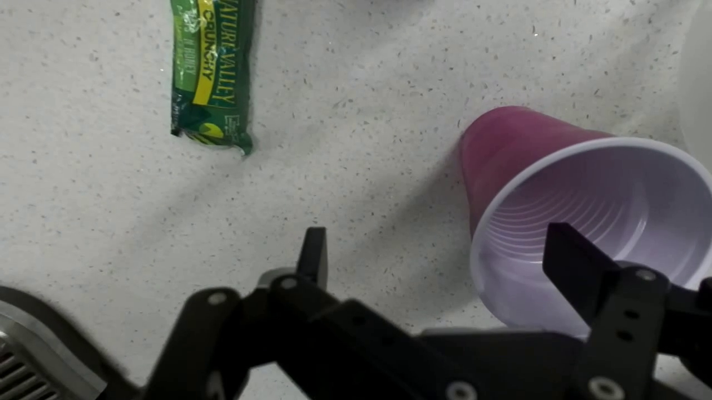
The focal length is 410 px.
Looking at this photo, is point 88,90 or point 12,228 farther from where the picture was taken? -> Point 12,228.
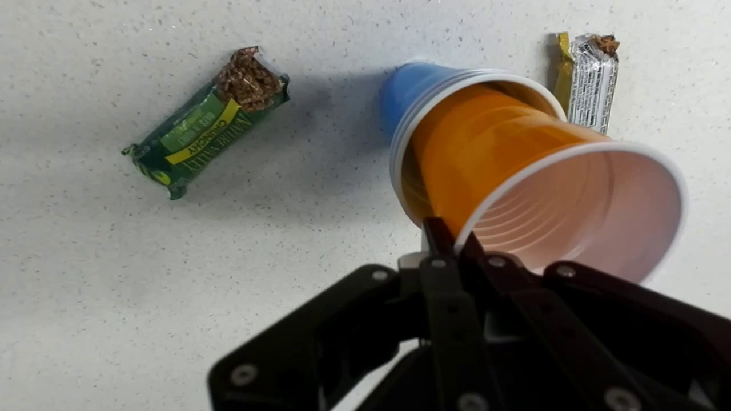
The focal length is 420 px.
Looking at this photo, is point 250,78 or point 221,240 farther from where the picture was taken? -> Point 221,240.
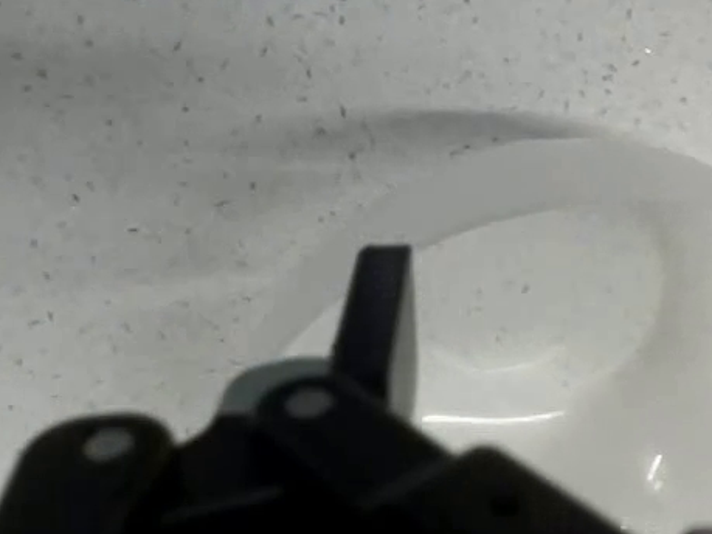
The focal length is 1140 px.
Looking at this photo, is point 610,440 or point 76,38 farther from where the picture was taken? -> Point 610,440.
